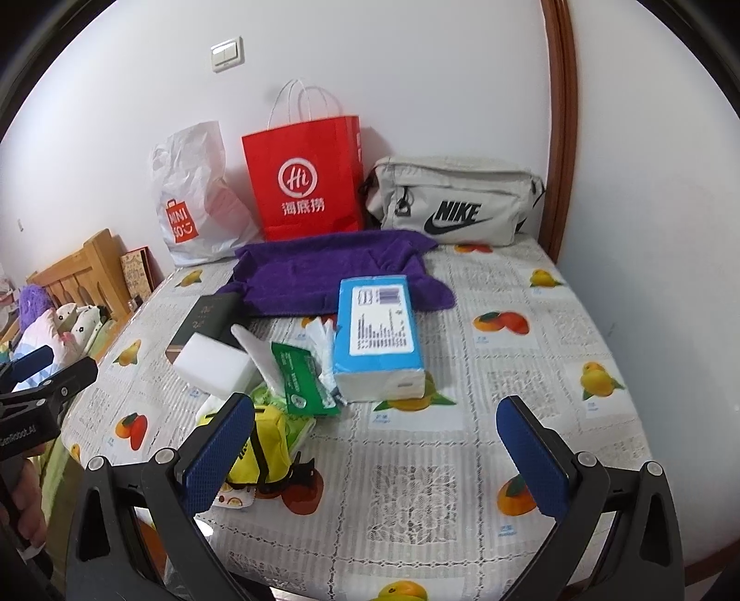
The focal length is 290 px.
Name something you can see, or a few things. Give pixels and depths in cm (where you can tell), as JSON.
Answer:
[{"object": "white sponge block", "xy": [213, 365], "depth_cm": 25.4}, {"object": "purple towel", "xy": [324, 273], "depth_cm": 50.6}, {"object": "green wipes pack", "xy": [301, 379], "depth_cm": 29.6}, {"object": "blue tissue pack", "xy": [377, 333], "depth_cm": 30.2}, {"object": "yellow pouch", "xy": [264, 444]}]

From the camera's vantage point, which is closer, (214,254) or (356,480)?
(356,480)

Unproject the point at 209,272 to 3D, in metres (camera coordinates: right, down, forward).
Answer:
(-0.380, -0.094, 0.564)

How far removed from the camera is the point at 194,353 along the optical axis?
257mm

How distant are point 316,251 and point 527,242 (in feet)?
1.58

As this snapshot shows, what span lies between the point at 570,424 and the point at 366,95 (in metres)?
0.71

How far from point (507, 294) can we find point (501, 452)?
0.905ft

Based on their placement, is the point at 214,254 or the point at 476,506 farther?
the point at 214,254

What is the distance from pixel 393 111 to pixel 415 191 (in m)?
0.22

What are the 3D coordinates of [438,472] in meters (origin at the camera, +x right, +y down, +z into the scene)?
(0.059, 0.149, 0.234)

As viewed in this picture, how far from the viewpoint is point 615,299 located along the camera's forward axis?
43.3cm

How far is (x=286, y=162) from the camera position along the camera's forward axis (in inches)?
19.76

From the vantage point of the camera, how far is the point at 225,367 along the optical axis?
0.836ft

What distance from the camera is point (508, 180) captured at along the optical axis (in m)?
0.51

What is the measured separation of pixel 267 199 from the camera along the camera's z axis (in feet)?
1.83

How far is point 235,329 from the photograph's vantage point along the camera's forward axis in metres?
0.29

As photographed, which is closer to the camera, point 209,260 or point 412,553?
point 412,553

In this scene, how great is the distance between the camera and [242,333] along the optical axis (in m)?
0.29
